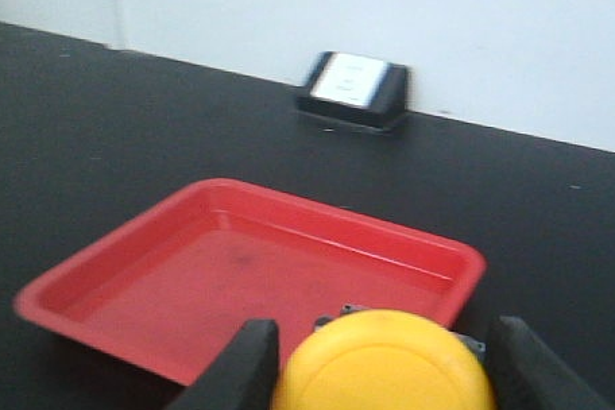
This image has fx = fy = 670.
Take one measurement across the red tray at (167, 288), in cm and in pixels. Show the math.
Actual size ≈ 34.6 cm
Opposite edges: (29, 319), (420, 232)
Size in pixels = √((420 − 29)² + (319 − 232)²) = 401 px
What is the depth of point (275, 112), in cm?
100.2
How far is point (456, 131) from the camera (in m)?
0.962
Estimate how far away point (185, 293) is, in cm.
60.9
